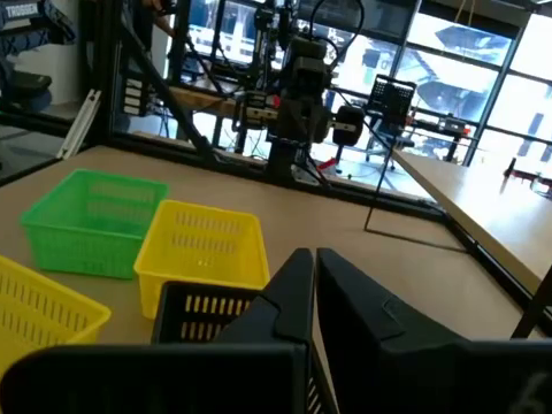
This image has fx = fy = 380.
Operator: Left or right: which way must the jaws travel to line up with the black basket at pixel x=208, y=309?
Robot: left
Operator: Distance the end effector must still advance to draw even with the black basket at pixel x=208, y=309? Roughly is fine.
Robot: 17 cm
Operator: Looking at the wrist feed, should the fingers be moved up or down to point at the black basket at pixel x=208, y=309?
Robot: down
